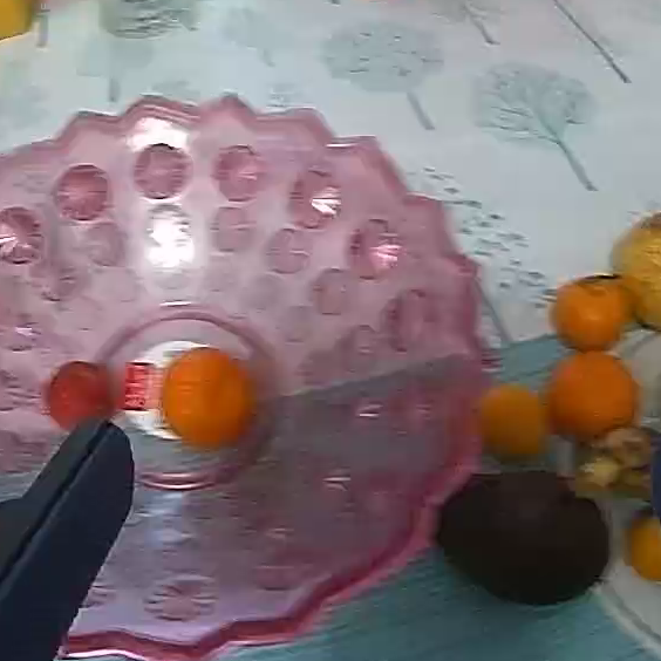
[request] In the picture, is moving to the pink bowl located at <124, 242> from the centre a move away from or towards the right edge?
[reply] away from
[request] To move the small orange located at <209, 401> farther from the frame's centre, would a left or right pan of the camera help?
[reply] right
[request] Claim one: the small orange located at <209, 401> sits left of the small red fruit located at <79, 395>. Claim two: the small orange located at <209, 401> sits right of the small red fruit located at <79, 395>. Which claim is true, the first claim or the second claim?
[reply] the second claim
